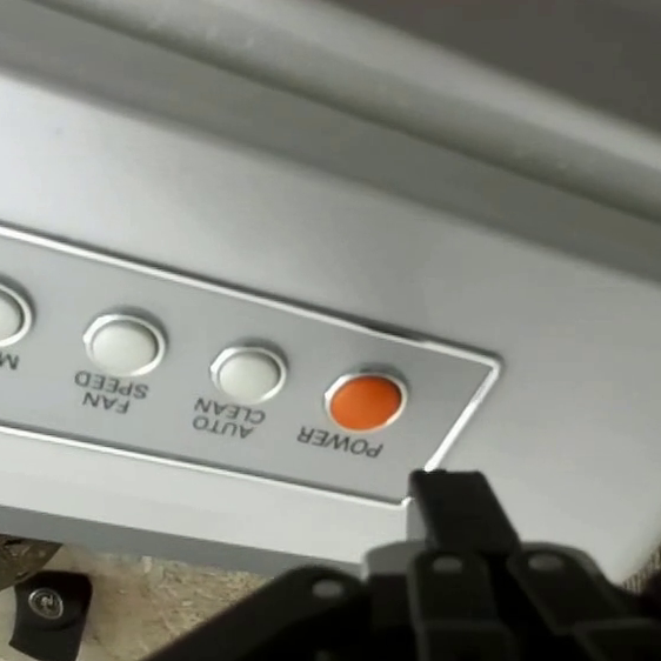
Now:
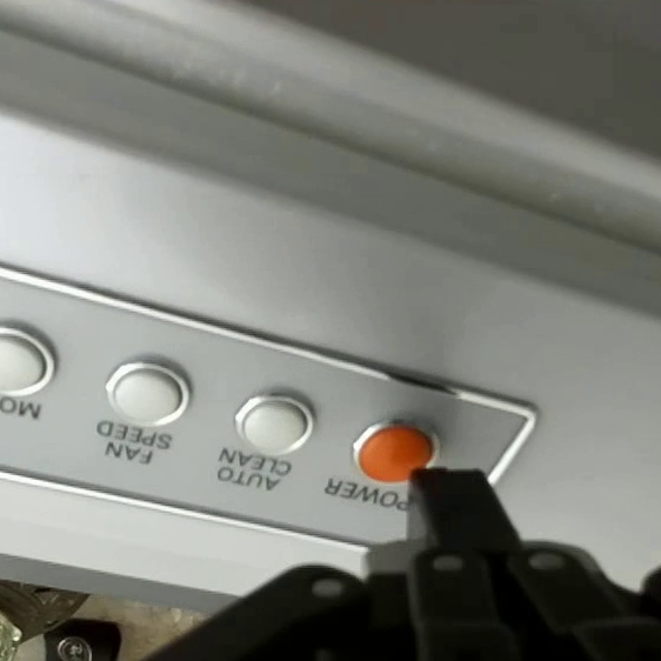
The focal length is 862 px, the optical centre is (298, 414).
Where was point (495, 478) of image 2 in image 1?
[461, 426]
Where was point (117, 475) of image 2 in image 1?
[94, 425]
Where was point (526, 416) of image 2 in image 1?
[491, 366]
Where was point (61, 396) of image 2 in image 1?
[39, 347]
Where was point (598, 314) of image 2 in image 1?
[560, 268]
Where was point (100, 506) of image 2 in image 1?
[78, 455]
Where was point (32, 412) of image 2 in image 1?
[10, 362]
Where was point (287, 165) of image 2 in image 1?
[261, 119]
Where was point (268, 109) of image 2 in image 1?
[242, 64]
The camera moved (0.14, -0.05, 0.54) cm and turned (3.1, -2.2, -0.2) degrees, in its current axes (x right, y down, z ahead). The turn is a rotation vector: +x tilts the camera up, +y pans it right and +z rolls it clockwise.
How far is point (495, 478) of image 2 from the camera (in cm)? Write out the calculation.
Same point in image 1: (461, 426)
Lens distortion: small
Without the rotation = (461, 426) rotated by (-3.1, 2.2, 0.2) degrees = (496, 474)
Shift in y = 474 - 478 = -4 px, too small to triangulate
Depth ≈ 18.4 cm
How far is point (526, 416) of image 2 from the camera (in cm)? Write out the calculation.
Same point in image 1: (491, 366)
Lens distortion: small
Without the rotation = (491, 366) rotated by (-3.1, 2.2, 0.2) degrees = (526, 413)
Shift in y = 413 - 416 = -3 px, too small to triangulate
Depth ≈ 17.4 cm
